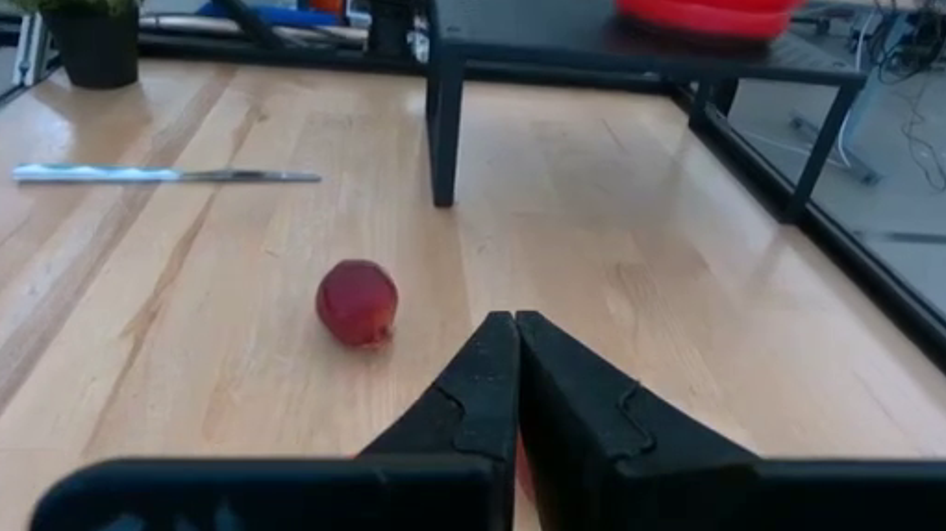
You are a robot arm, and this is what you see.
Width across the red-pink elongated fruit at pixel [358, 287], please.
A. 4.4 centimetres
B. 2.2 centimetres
A. 4.4 centimetres
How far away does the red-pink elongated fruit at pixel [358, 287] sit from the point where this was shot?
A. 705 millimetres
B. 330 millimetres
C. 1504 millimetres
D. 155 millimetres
B. 330 millimetres
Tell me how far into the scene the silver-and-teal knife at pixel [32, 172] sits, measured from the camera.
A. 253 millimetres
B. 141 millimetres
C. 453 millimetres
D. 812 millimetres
C. 453 millimetres
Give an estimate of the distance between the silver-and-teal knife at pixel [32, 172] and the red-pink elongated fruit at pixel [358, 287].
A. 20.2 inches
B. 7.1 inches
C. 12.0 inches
C. 12.0 inches
